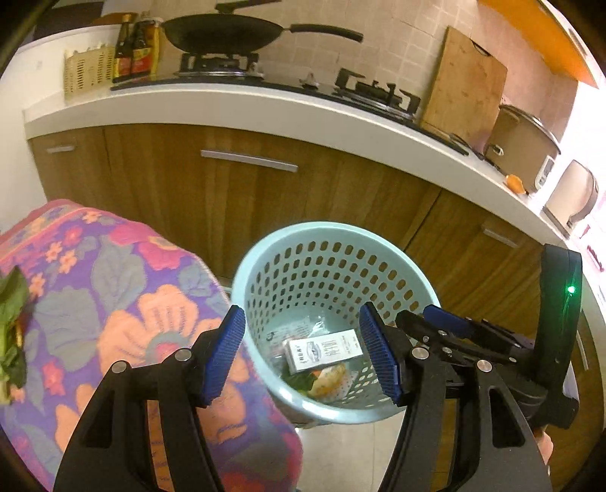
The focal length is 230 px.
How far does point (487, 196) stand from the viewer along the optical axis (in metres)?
0.288

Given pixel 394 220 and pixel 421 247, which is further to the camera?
pixel 421 247

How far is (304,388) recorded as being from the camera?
34.8 centimetres

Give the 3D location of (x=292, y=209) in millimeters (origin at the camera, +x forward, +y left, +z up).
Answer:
(371, 17, 65)

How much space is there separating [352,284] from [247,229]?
0.687 ft

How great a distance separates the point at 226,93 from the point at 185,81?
14.8 cm

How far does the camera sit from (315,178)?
12.90 inches

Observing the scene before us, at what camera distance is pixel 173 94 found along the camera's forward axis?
0.743ft

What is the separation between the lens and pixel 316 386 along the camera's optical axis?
0.350 metres

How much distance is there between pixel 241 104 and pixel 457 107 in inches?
31.60

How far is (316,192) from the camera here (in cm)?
34.5

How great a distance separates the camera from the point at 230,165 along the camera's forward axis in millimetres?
320

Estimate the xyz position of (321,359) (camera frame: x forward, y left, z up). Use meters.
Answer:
(0.360, -0.031, -0.183)

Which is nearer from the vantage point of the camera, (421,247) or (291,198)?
(291,198)

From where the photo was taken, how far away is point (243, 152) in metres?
0.305

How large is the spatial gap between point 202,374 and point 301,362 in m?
0.319

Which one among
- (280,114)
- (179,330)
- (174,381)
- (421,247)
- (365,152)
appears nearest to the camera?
(174,381)

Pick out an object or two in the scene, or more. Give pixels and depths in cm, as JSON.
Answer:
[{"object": "light blue perforated trash basket", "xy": [265, 260], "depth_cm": 29.4}, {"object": "white carton", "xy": [322, 350], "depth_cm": 37.5}, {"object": "white counter", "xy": [265, 109], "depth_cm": 24.7}, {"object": "floral cloth", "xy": [113, 303], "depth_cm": 13.0}]
